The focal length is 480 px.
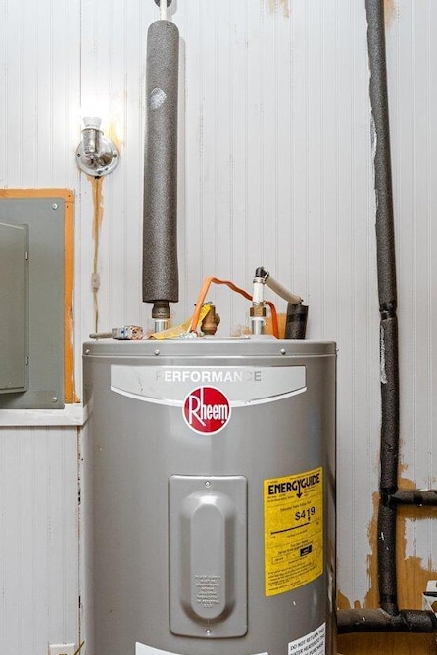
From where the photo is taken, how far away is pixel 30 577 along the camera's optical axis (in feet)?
3.58

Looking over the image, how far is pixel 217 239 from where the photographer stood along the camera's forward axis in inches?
45.1

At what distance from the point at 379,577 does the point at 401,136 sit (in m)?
1.04

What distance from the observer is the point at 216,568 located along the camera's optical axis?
68 centimetres

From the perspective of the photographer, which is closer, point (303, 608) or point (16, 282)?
point (303, 608)

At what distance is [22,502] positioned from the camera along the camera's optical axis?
109cm

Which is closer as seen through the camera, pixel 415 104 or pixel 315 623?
pixel 315 623

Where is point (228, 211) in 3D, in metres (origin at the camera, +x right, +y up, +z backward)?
(0.02, 0.27, -1.15)

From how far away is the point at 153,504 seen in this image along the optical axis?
27.9 inches

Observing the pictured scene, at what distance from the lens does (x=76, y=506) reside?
111 centimetres

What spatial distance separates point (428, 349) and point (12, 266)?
0.99m

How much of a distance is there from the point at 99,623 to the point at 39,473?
1.42ft

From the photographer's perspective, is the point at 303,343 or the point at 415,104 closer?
the point at 303,343

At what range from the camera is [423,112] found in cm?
120

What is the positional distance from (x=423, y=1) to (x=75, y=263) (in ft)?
3.42

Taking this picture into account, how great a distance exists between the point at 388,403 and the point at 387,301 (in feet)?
0.77

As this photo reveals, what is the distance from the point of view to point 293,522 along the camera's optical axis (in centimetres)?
73

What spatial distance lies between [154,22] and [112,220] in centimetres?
43

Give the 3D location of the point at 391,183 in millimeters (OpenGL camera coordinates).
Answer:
(403, 338, -1163)

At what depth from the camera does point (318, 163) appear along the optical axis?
117 centimetres

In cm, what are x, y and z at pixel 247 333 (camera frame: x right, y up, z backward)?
(7, -1, -115)
